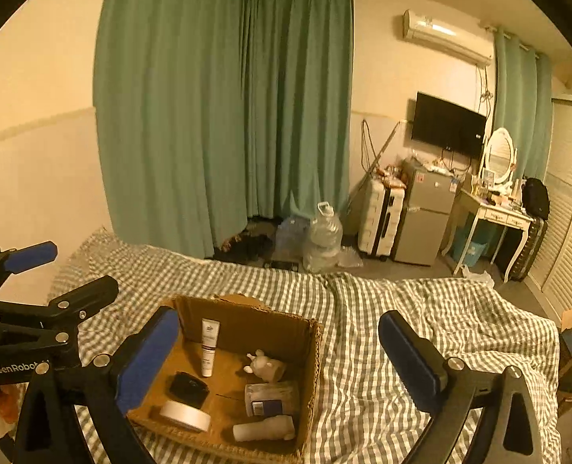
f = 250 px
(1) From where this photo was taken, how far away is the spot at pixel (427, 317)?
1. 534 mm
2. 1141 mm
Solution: 1. 534 mm
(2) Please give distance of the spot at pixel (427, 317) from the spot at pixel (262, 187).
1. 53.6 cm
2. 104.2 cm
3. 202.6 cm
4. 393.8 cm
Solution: 3. 202.6 cm
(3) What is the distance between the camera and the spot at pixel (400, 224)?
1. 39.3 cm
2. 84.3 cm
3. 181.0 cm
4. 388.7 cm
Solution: 3. 181.0 cm
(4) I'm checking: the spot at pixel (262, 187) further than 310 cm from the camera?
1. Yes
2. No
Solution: 2. No
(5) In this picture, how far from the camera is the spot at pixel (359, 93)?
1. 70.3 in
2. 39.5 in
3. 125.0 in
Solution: 1. 70.3 in
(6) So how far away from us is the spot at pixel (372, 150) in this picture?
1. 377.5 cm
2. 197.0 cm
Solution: 2. 197.0 cm
